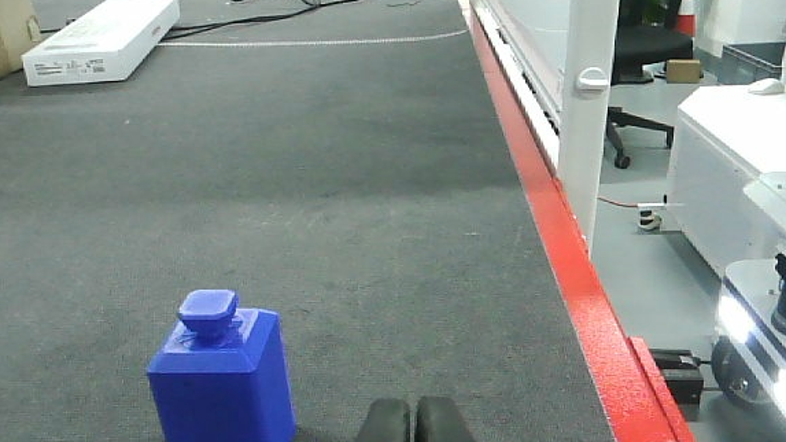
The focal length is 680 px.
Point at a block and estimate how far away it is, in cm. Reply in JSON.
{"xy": [222, 396], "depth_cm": 27.9}
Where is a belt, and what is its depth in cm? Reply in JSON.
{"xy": [318, 150], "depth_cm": 72.7}
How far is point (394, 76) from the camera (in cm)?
100.0
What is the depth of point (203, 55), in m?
1.176
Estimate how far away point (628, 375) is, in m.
0.370
